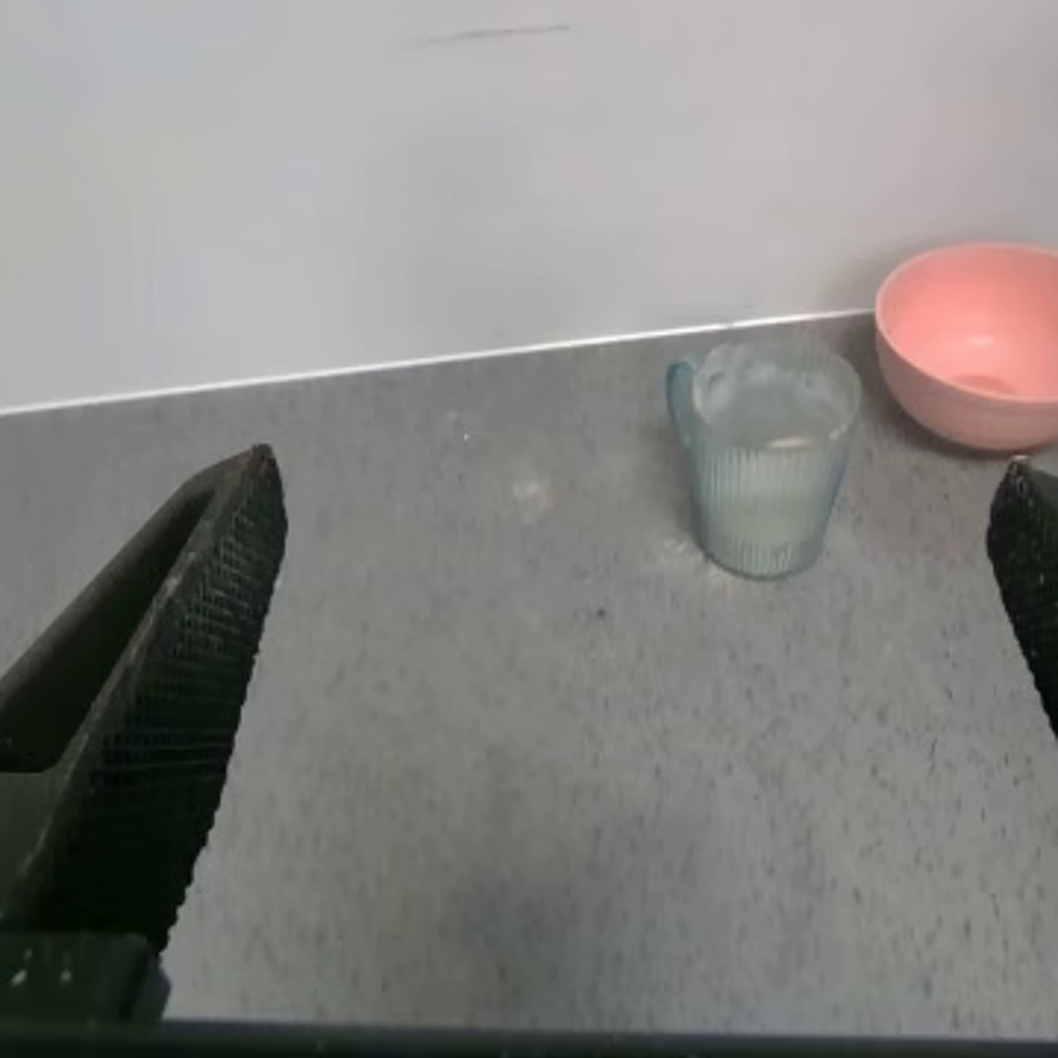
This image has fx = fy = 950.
- what depth is the desk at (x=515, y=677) at
Answer in a sentence.
- The camera is separated from the desk by 498 millimetres.
- The bowl and the cup: which is further from the camera? Answer in a sentence.
- Measured from the camera, the farther of the bowl and the cup is the bowl.
- How wide is the cup, so I know how far to open the claw? Answer in a sentence.
- The width of the cup is 77 millimetres.
- In the real world, how long is the cup? Answer in a sentence.
- The longest side of the cup is approximately 125 millimetres.
